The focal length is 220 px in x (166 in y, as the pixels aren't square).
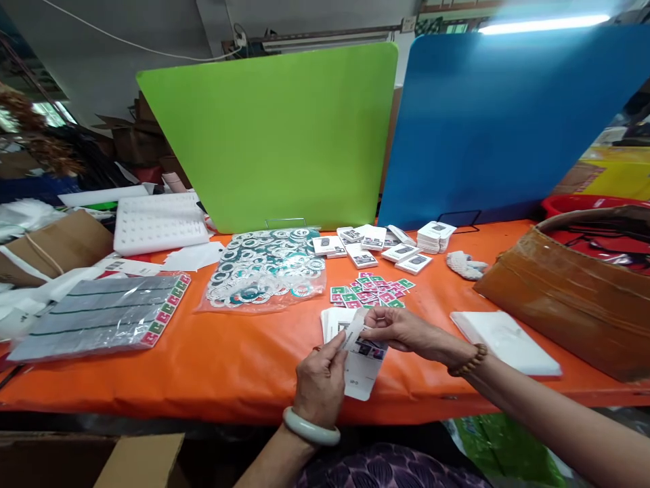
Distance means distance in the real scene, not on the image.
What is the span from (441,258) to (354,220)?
12.72 inches

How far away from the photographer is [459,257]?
625 mm

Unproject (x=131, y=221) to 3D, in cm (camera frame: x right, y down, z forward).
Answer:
(-72.9, -11.2, 75.6)

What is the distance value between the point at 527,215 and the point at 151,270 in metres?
1.402

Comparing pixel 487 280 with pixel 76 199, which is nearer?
pixel 487 280

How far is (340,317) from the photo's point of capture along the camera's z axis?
444 millimetres

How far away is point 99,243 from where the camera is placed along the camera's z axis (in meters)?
0.703

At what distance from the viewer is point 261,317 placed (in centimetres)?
48.7

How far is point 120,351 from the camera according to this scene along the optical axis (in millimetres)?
413

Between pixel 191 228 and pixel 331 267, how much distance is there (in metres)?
0.575

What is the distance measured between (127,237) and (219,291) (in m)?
0.477

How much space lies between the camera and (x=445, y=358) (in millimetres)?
260

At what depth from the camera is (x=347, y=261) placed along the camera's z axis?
2.171ft

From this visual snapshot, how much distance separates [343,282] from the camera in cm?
58.4

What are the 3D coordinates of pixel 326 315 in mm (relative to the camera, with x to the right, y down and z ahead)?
(1, 201, 454)

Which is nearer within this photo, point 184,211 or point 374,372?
point 374,372

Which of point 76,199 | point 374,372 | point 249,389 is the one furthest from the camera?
point 76,199

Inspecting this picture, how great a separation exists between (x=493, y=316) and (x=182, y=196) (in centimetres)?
113.6

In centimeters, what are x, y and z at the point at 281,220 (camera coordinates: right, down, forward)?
(-16.5, -11.7, 79.1)

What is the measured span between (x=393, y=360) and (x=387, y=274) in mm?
276

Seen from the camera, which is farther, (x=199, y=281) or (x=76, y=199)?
(x=76, y=199)

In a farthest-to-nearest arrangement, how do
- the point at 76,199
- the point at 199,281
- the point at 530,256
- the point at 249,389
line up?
the point at 76,199
the point at 199,281
the point at 530,256
the point at 249,389

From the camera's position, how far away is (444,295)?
21.50 inches
